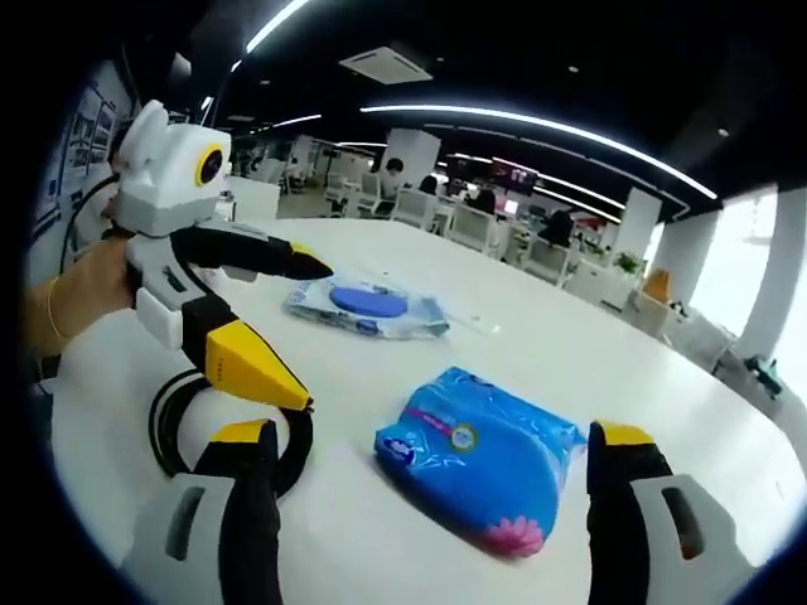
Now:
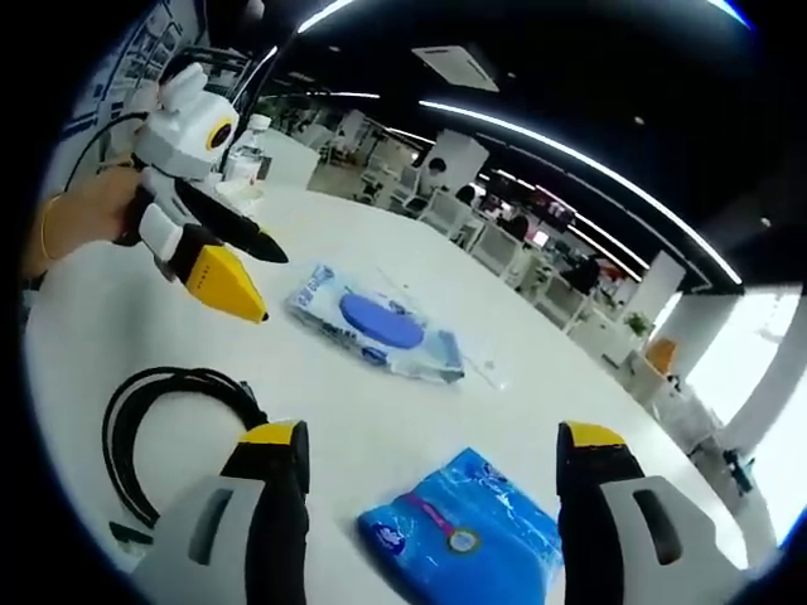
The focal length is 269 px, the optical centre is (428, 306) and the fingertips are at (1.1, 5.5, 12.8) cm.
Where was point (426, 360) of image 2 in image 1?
[413, 322]
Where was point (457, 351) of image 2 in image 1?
[439, 309]
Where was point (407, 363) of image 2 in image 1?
[397, 328]
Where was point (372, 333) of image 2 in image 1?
[362, 311]
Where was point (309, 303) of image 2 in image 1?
[303, 300]
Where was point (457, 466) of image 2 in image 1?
[445, 378]
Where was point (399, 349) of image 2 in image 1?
[387, 318]
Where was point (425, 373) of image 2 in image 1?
[415, 332]
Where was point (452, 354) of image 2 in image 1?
[435, 313]
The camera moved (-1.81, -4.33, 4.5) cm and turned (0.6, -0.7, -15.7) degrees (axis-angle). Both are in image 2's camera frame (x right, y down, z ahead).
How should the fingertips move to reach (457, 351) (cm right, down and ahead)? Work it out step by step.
In image 1: (439, 309)
Lens distortion: small
Without the rotation = (439, 309) rotated by (-0.6, 0.7, 15.7) degrees = (441, 315)
Shift in y = 315 - 351 = -36 px
Pixels from centre = 315 - 306 = 9 px
Depth = (focal length × move down - pixels from centre × move ahead) / shift = (269 × (-4.33) - 9 × 4.5) / (-36) = (-1164.77 - 40.5) / (-36) = -1205.27 / (-36) = 33.5 cm
Right of the camera = (x - centre x) × depth / focal length = (457 - 428) × 33.5 / 269 = 3.6 cm
Down from the camera = (y - centre y) × depth / focal length = (351 - 306) × 33.5 / 269 = 5.6 cm
From the fingertips = (right, down, depth) - fingertips = (3.6, 5.6, 33.5) - (1.1, 5.5, 12.8) = (2.5, 0.1, 20.7) cm
Between the fingers? no
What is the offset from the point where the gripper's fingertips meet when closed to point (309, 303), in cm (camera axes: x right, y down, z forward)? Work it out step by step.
In image 1: (303, 300)
Lens distortion: too large to triangulate
Estimated depth ≈ 27.4 cm
Right of the camera ≈ -13.1 cm
Down from the camera ≈ -0.4 cm
From the fingertips = (right, down, depth) - fingertips = (-13.1, -0.4, 27.4) - (1.1, 5.5, 12.8) = (-14.2, -5.9, 14.6) cm
Between the fingers? no
